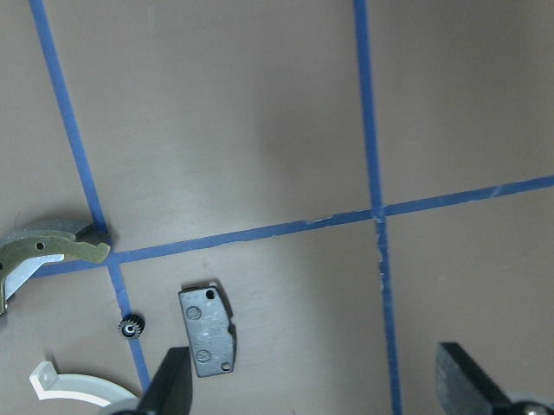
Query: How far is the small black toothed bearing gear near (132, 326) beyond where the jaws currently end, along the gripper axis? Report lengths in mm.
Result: About 196 mm
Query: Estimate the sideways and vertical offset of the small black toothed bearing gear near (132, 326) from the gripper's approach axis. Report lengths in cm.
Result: 14.7 cm to the left; 7.2 cm down
